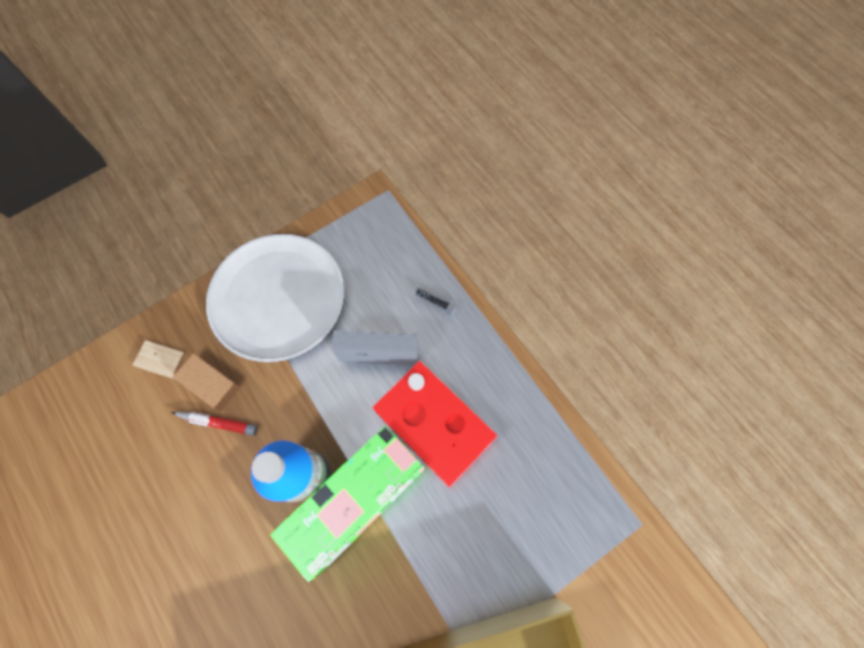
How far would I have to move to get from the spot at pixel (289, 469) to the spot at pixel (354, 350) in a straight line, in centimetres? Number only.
17.8

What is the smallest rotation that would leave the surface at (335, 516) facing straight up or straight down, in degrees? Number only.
0

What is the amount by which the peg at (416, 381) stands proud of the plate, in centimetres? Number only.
0.9

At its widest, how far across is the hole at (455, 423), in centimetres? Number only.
2.6

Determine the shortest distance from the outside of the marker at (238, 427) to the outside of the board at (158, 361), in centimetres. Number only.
4.9

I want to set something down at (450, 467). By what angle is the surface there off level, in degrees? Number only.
0

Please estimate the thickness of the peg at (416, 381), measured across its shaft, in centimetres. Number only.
2.0

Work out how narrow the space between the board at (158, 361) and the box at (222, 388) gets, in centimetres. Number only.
1.2

